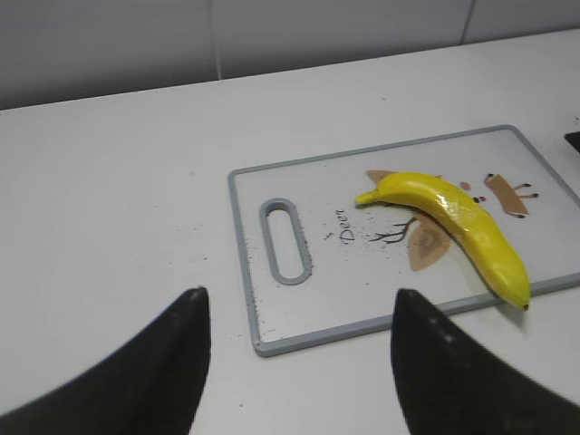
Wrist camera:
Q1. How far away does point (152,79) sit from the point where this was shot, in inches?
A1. 26.1 inches

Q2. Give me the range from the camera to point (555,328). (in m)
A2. 0.386 meters

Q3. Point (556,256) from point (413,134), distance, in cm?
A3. 21.6 centimeters

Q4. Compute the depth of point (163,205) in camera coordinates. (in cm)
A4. 48.8 centimeters

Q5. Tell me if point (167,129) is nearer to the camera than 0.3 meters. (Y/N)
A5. N

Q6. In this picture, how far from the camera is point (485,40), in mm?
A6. 736 millimeters

